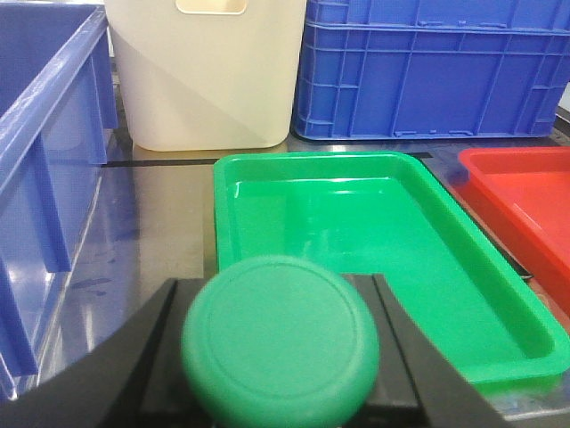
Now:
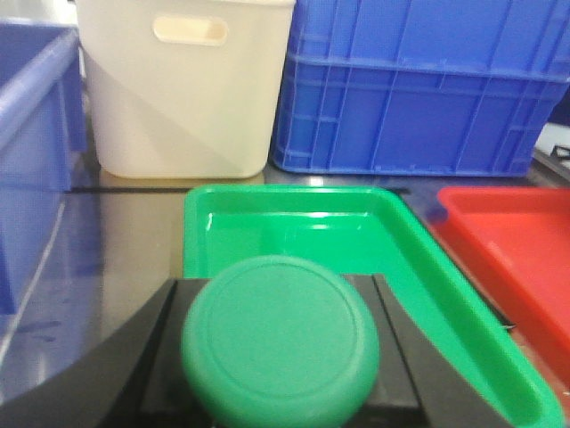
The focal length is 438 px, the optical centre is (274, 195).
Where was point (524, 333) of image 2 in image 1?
[541, 282]
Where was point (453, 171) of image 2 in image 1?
[475, 133]
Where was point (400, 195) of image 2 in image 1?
[421, 159]
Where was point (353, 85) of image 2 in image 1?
[372, 49]
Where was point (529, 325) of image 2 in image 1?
[548, 276]
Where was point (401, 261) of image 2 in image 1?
[422, 221]
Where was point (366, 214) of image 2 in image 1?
[387, 178]
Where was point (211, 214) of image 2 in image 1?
[238, 183]
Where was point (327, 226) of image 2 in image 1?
[349, 191]
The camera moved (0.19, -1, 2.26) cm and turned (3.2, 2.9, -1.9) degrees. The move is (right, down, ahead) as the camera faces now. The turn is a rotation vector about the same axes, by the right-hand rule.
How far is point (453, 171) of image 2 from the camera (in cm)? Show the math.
Match in image 1: (475, 133)
Lens distortion: small
With the camera's turn undone = (475, 133) rotated by (-3.2, -2.9, 1.9) degrees = (449, 165)
Shift in y = 165 − 171 = -6 px, too small to triangulate
Depth ≈ 67.7 cm
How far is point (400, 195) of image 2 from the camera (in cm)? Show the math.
Match in image 1: (421, 159)
Lens distortion: small
With the camera's turn undone = (421, 159) rotated by (-3.2, -2.9, 1.9) degrees = (397, 188)
Shift in y = 188 − 195 = -7 px, too small to triangulate
Depth ≈ 61.5 cm
